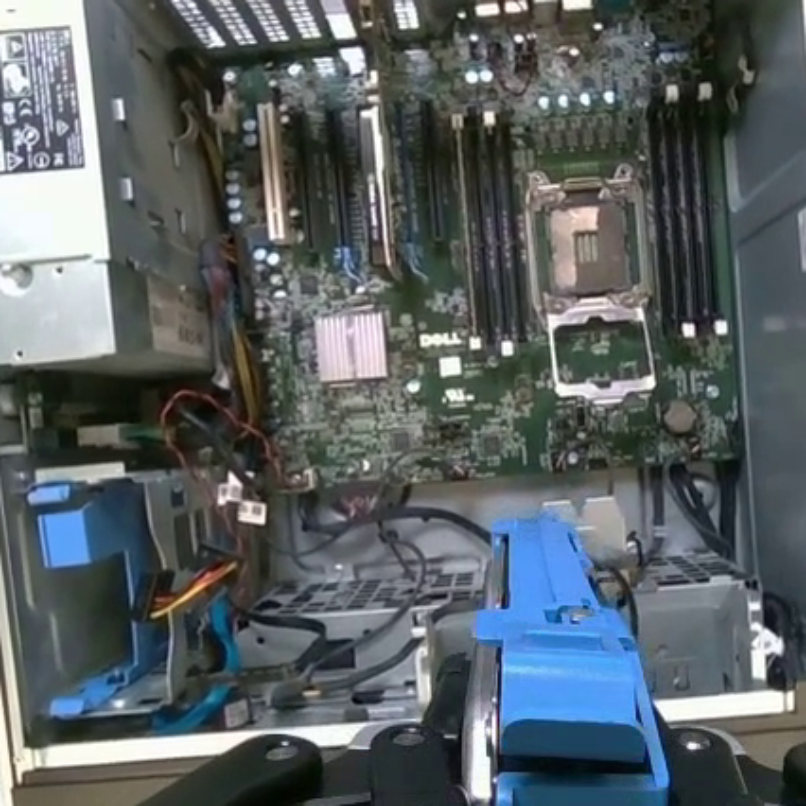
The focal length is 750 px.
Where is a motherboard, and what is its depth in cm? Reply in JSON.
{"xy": [479, 209], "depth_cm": 48.4}
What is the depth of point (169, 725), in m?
0.366
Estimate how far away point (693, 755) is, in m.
0.108
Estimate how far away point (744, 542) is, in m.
0.509
